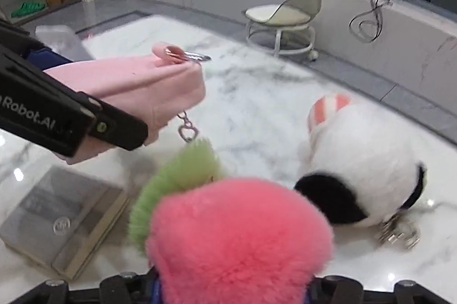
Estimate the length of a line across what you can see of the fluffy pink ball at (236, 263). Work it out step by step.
True size ≈ 5.6 cm
Endpoints: (150, 261), (325, 267)
Size in the image = √((325 - 150)² + (267 - 261)²) = 175 px
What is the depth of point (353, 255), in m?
0.225
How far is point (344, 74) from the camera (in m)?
1.261
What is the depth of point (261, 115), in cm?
34.2
